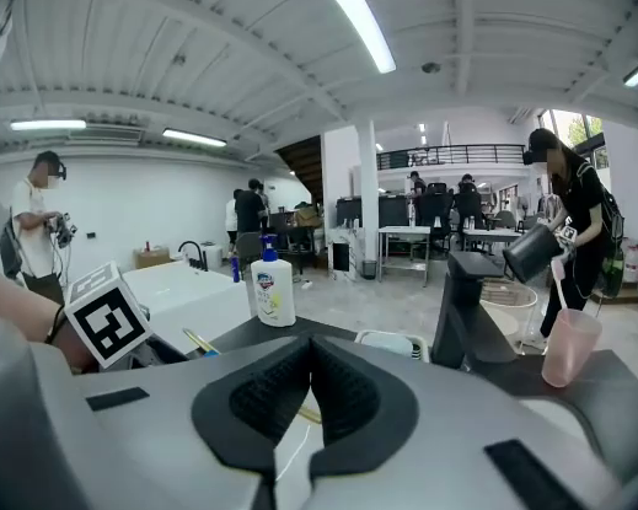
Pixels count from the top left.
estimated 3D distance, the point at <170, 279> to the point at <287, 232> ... 2.77 metres
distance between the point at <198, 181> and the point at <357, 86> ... 4.25 metres
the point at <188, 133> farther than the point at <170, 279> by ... 0.98 metres
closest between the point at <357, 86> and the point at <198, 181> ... the point at <357, 86>
